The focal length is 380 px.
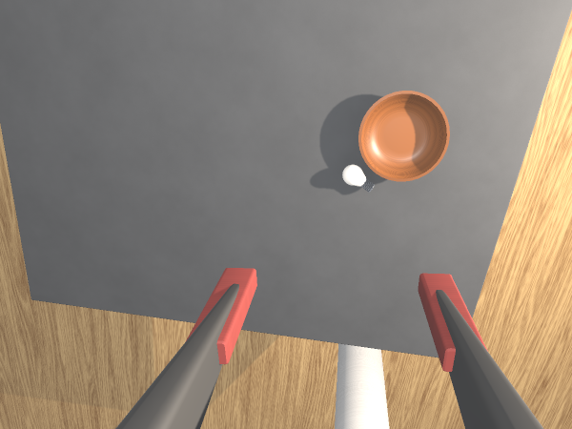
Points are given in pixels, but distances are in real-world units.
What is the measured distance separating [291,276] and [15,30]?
39.7cm

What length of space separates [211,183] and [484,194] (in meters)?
0.32

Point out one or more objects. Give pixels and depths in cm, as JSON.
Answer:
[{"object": "bulb", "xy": [357, 177], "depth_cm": 40.8}, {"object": "bowl", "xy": [403, 135], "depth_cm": 40.1}]

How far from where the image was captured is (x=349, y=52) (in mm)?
385

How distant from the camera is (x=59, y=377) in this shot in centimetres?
171.7

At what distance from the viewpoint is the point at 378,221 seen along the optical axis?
44.5cm

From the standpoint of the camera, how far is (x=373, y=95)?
15.59 inches

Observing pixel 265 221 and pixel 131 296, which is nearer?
pixel 265 221

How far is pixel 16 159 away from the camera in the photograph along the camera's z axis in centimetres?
49.1

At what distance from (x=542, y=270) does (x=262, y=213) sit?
3.889 ft

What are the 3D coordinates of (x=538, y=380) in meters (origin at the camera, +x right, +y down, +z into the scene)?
(0.971, 0.642, 1.368)

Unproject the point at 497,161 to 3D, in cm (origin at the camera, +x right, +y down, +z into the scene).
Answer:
(23.3, -5.8, 39.7)

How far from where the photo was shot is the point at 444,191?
0.42m

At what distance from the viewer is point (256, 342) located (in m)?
1.50

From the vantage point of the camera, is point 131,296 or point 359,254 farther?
point 131,296

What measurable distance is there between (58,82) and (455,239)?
47.8cm

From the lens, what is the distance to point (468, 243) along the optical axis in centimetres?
43.6
